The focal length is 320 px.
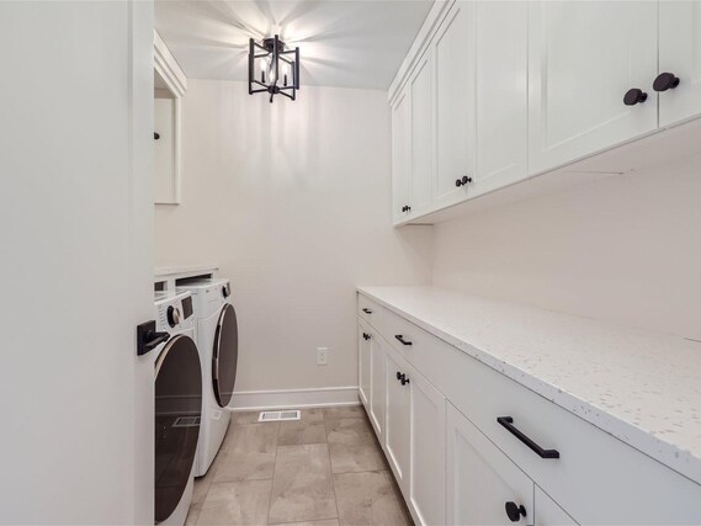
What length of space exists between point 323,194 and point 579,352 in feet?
6.48

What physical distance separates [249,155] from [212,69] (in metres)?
0.60

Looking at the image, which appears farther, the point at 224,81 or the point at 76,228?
the point at 224,81

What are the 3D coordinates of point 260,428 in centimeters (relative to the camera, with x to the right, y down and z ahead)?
(-59, 107, 207)

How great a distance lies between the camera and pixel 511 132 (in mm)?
1082

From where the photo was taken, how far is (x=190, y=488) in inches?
53.0

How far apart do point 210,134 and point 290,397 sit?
2.00 metres

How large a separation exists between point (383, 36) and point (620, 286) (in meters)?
1.76

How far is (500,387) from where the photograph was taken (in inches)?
26.8

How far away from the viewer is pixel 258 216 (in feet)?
7.71

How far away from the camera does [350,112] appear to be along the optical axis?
244 cm

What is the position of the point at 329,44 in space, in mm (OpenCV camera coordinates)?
(-130, -1323, 1939)

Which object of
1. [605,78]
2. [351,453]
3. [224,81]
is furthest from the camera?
[224,81]

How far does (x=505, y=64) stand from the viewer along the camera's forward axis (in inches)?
43.6

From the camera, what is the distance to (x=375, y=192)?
2476mm

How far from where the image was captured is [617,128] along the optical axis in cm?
73

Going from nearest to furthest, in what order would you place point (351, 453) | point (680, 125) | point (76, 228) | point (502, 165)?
point (76, 228) → point (680, 125) → point (502, 165) → point (351, 453)

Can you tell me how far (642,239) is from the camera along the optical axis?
0.96m

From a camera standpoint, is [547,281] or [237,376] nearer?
[547,281]

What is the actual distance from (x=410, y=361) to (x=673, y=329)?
0.76 m

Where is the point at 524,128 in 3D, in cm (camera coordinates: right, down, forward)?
(55, -43, 103)

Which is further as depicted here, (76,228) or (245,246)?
(245,246)

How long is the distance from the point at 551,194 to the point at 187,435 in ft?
5.66
